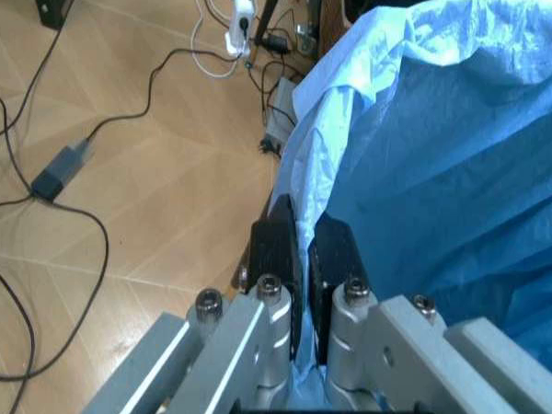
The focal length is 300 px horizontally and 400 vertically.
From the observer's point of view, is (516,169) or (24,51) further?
(24,51)

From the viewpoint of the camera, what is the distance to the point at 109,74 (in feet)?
3.41

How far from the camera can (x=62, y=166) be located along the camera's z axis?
842mm

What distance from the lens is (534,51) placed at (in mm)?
139

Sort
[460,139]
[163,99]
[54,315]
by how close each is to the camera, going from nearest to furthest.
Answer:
[460,139]
[54,315]
[163,99]

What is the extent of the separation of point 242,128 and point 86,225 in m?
0.57

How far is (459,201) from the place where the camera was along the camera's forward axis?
19.8 centimetres

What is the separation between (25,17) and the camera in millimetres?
1019

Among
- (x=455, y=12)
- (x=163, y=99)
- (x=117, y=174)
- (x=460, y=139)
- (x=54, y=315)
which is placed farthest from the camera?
(x=163, y=99)

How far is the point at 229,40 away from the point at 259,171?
0.49 metres

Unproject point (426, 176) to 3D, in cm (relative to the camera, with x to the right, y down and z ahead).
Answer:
(9.6, -1.5, 19.1)

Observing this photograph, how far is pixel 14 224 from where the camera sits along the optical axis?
0.77m

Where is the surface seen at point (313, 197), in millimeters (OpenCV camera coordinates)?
(13, -2, 101)

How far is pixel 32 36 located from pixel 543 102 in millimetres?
1337

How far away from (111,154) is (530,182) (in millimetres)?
1009

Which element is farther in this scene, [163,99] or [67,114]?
[163,99]

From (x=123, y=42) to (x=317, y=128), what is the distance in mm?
1248

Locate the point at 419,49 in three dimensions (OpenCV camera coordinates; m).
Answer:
(0.060, -0.049, 0.125)

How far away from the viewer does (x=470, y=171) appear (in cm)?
18.6

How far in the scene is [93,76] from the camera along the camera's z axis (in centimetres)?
101.2

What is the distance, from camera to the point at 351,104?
103 millimetres

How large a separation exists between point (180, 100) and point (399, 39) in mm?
1080

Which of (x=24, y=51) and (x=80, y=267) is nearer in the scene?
(x=80, y=267)
